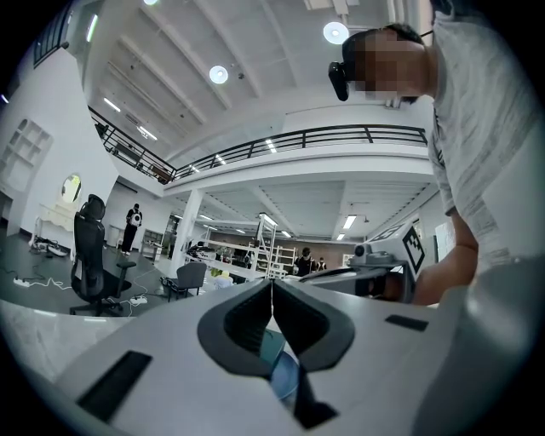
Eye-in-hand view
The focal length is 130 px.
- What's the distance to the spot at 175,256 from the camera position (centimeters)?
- Roughly 261.4 cm from the viewpoint.
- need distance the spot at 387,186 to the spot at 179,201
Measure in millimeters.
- 6925 mm
